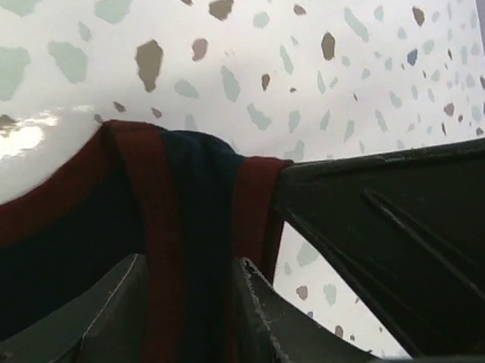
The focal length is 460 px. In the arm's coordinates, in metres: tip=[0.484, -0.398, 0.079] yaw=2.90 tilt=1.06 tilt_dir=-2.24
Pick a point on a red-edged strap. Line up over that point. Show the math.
Red-edged strap: at (140, 142)
Going straight down, the gripper lands at: (110, 254)
Error right in the picture ≈ 0.005 m
Error up in the picture ≈ 0.048 m
Picture right, in the arm's axes = (cos(yaw), sin(yaw)) = (cos(2.90), sin(2.90)) = (-0.971, 0.239)
Picture up, in the arm's axes = (-sin(yaw), cos(yaw)) = (-0.239, -0.971)
Move = error right × picture right + error up × picture up = 0.005 × (-0.971, 0.239) + 0.048 × (-0.239, -0.971) = (-0.016, -0.045) m
New position = tip + move = (0.484, -0.398) + (-0.016, -0.045) = (0.468, -0.443) m
Distance to move = √((-0.016)² + (-0.045)²) = 0.048 m
Lined up before moving (within 0.02 m)? 0.048 ≥ 0.02, so no
